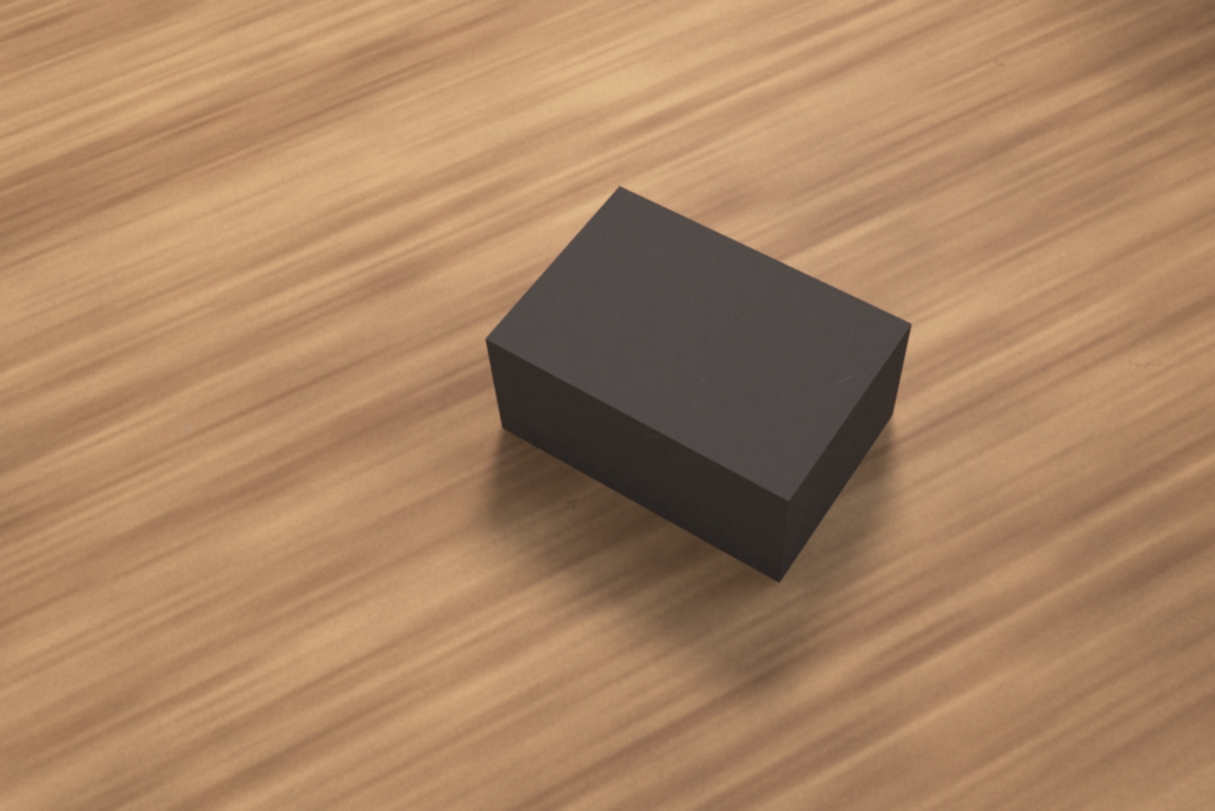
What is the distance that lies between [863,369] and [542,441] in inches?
2.56

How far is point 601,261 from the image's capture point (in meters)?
0.278

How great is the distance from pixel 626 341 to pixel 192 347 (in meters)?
0.100

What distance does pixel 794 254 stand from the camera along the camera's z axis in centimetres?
31.5

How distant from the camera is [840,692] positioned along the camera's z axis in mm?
259

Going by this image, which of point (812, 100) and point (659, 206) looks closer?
point (659, 206)

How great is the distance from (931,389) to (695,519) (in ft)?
0.192

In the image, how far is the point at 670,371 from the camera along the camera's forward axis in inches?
10.34

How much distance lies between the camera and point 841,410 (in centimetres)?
25.6

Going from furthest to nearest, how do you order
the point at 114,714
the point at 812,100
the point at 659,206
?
the point at 812,100 → the point at 659,206 → the point at 114,714

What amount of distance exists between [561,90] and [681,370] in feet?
0.363

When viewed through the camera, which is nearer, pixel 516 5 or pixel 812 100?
pixel 812 100

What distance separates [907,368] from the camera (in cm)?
29.7

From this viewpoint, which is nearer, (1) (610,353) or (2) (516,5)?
(1) (610,353)

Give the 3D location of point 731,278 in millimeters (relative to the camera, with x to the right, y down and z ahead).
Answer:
(23, -24, 274)

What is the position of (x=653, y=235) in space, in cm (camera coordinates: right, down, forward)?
(0.9, -3.3, 28.1)

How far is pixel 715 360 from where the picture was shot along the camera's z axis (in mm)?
263

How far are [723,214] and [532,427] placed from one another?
72mm

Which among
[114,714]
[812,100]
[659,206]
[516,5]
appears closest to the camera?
[114,714]

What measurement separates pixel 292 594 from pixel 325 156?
0.112 metres

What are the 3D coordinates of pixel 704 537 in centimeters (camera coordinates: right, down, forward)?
(1.8, 2.5, 27.5)

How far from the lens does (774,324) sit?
0.267 metres

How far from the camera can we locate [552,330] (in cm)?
26.9
